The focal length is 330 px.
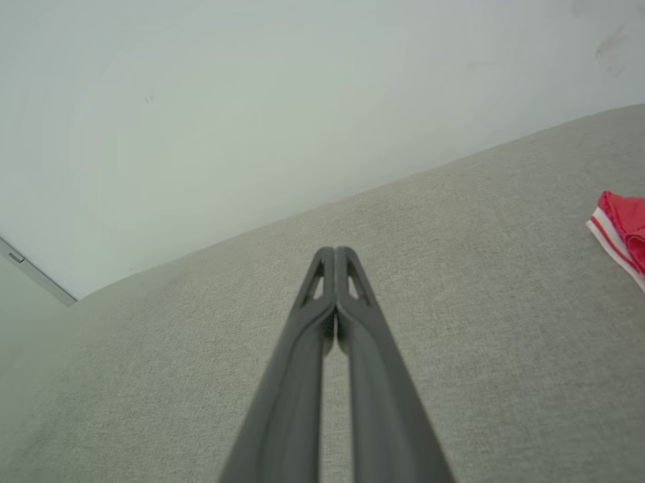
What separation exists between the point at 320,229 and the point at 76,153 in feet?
2.034

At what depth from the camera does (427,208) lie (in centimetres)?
36.3

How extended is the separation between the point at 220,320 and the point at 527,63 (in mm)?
602

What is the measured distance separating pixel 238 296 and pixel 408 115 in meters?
0.433

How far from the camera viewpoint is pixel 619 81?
1.664 ft

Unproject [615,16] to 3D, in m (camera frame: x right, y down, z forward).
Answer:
(0.446, -0.344, 0.459)

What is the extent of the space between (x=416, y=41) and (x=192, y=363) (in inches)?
21.96

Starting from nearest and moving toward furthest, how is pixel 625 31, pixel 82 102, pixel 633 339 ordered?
pixel 633 339 < pixel 625 31 < pixel 82 102

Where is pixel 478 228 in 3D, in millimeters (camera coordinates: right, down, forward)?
(145, -13, 303)

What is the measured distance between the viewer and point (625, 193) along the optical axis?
26.2cm

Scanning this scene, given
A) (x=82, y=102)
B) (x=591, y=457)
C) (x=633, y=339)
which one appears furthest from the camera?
(x=82, y=102)

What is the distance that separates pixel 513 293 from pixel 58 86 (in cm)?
83.5

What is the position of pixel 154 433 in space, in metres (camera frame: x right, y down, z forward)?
(-0.146, 0.166, 0.284)

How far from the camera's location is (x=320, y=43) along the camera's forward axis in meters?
0.535

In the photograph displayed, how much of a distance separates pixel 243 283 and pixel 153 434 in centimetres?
17.6

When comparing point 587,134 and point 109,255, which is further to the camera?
point 109,255

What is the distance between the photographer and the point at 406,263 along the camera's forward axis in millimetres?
306

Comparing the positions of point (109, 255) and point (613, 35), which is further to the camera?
point (109, 255)

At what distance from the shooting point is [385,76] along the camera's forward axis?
1.810 feet

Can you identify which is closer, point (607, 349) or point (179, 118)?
point (607, 349)

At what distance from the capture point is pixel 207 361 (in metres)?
0.321

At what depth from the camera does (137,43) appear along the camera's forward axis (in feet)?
1.858

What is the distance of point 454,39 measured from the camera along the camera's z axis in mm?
507
